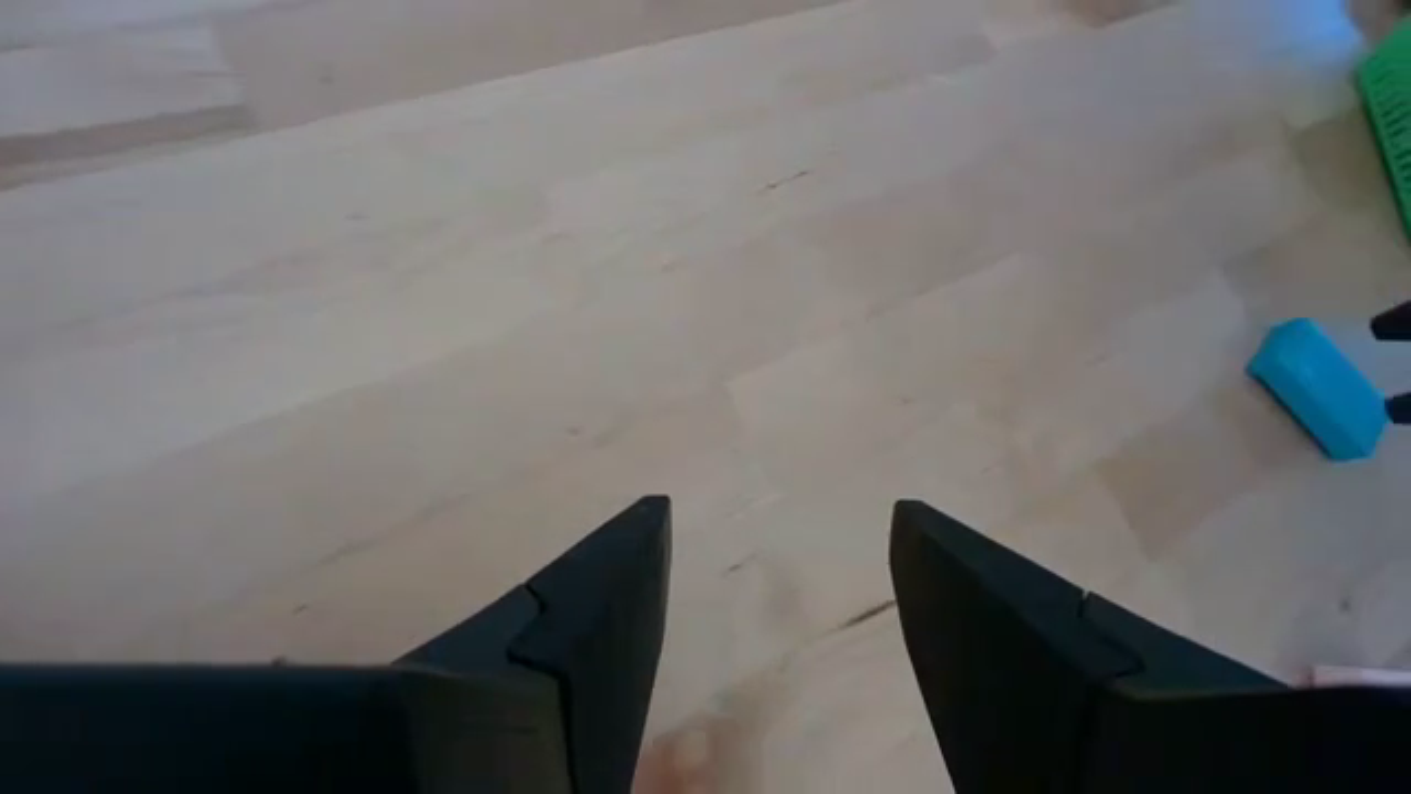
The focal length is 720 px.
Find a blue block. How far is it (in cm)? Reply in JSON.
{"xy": [1301, 365], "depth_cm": 32.6}
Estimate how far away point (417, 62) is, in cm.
26.0
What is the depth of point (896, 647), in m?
0.256
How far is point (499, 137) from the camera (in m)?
0.262
